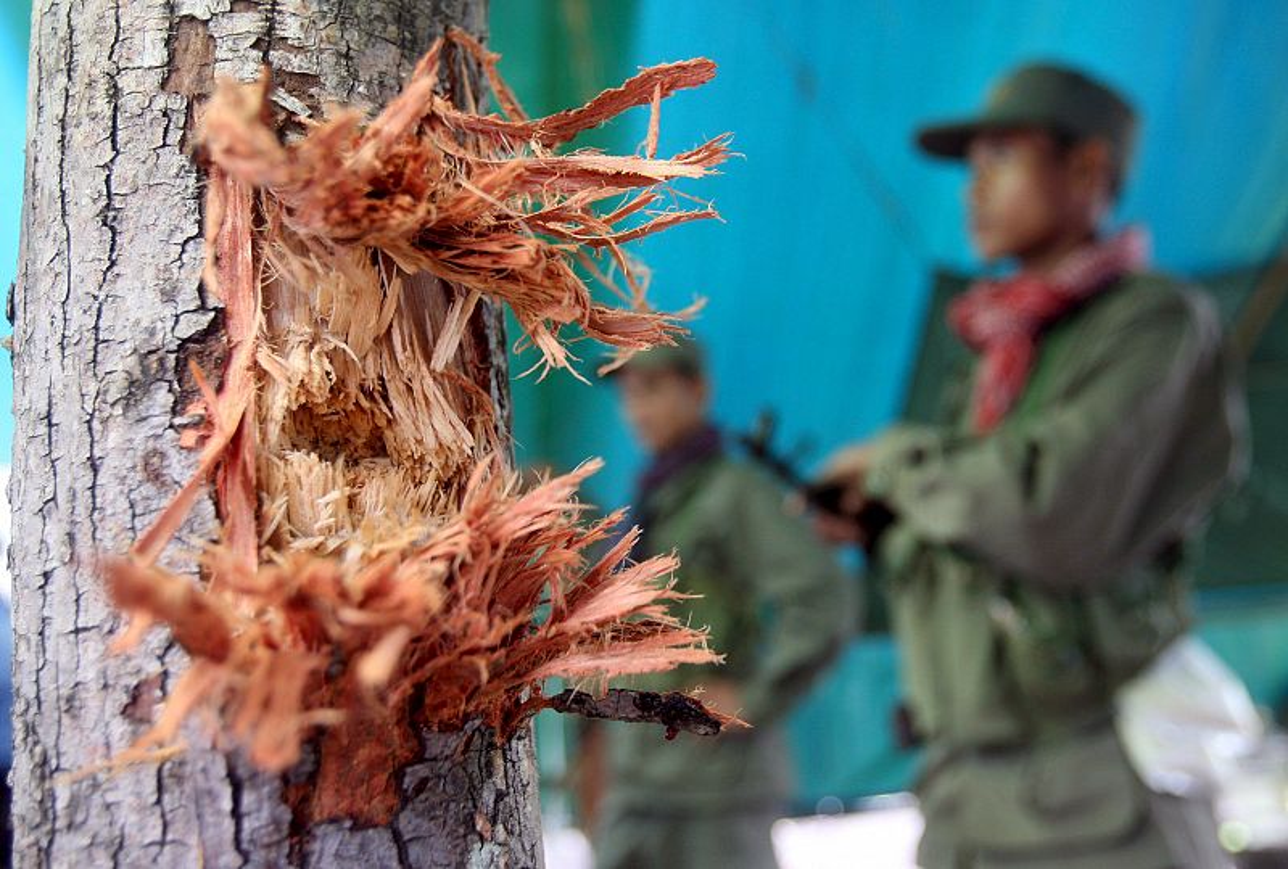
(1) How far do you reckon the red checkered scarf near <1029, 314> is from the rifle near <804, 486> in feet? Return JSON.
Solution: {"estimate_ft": 1.3}
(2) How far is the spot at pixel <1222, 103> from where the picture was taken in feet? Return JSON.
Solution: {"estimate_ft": 8.1}
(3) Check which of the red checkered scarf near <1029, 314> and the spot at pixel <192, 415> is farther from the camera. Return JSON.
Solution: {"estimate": "red checkered scarf near <1029, 314>"}
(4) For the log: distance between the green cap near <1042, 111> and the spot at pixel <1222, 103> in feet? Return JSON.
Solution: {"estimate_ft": 2.1}
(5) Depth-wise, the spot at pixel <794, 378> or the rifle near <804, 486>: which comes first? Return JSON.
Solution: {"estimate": "rifle near <804, 486>"}
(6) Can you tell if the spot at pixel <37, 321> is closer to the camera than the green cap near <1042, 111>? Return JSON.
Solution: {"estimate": true}
